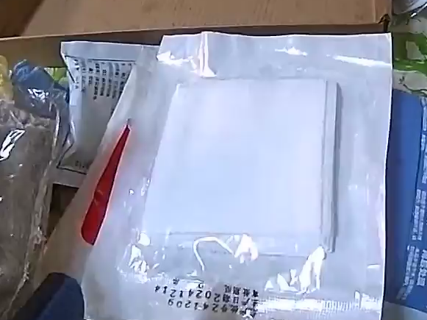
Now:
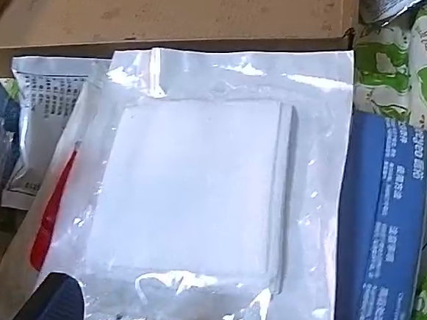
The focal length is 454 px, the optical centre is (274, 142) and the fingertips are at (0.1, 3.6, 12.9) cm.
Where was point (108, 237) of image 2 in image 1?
[164, 208]
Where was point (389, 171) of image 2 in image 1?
out of view
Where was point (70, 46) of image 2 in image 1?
[114, 34]
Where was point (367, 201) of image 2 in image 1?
[407, 172]
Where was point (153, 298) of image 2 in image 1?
[210, 261]
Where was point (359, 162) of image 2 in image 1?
[398, 136]
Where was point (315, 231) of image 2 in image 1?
[365, 194]
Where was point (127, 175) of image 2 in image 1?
[181, 150]
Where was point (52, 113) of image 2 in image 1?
[101, 95]
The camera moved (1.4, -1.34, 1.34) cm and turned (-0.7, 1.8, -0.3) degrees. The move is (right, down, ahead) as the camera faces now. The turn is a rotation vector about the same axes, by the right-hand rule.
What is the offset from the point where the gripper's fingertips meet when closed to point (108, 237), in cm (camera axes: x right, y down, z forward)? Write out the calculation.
Match in image 1: (164, 208)
Lens distortion: too large to triangulate
Depth ≈ 16.6 cm
Right of the camera ≈ -6.5 cm
Down from the camera ≈ 3.7 cm
Offset = (right, down, depth) - fingertips = (-6.5, 3.7, 16.6) - (0.1, 3.6, 12.9) = (-6.6, 0.1, 3.7) cm
Is that point where the fingertips would close? no
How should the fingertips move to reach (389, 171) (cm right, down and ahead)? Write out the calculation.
Match in image 1: out of view, so can't triangulate
Depth ≈ 18.7 cm
Right of the camera ≈ 4.9 cm
Down from the camera ≈ 1.2 cm
Offset = (right, down, depth) - fingertips = (4.9, 1.2, 18.7) - (0.1, 3.6, 12.9) = (4.8, -2.4, 5.8) cm
Is that point where the fingertips would close? no
